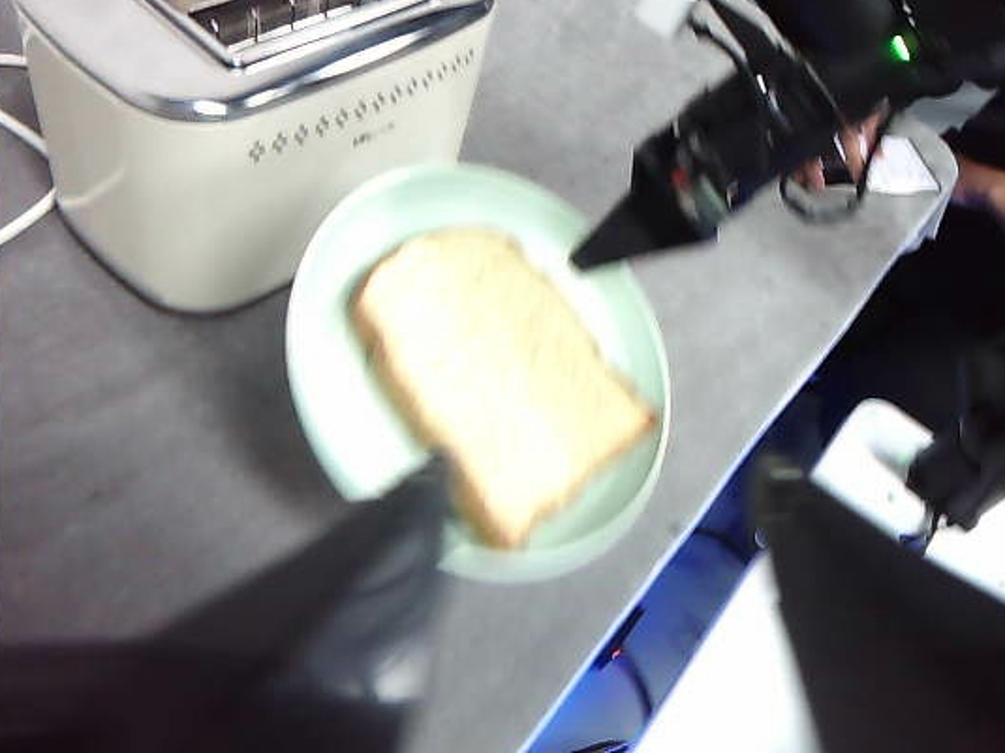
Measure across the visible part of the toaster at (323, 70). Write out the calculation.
Real size ~ 25.5 cm
Edges: (44, 136), (487, 33)
Apparent size = sqrt((487 - 44)**2 + (136 - 33)**2) = 455 px
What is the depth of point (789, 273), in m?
0.729
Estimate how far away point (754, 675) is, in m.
0.503
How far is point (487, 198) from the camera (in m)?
0.475
